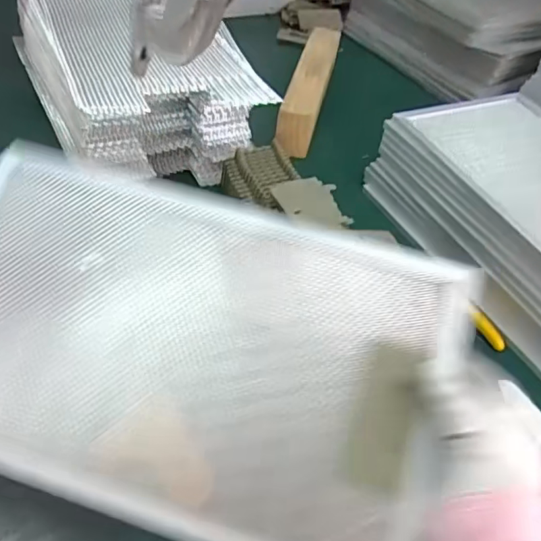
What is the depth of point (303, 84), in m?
0.746
